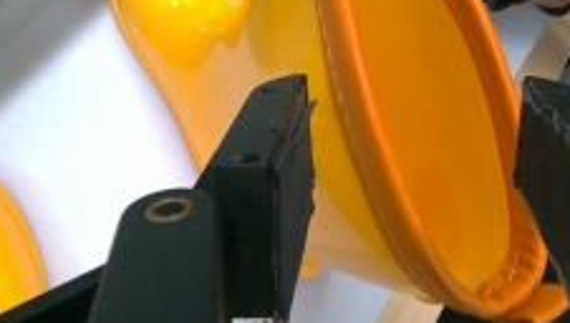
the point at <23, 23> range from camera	30.0 centimeters
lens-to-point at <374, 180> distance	13.5 centimeters
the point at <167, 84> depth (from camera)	29.4 centimeters
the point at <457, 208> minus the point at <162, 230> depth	9.5 centimeters
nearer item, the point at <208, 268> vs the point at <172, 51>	The point at <208, 268>
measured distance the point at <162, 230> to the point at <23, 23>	26.7 centimeters
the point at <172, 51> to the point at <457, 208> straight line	17.2 centimeters
